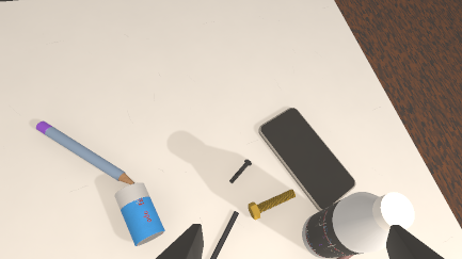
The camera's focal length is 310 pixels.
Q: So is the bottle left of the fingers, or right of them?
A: right
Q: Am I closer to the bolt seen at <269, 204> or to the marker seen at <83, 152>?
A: the bolt
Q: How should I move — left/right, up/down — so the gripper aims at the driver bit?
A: left 2.7 in; down 7.4 in
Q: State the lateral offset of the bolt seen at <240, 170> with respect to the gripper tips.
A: left 2.0 in
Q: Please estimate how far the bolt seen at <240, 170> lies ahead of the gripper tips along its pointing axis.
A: 9.5 in
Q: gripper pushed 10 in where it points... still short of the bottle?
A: no
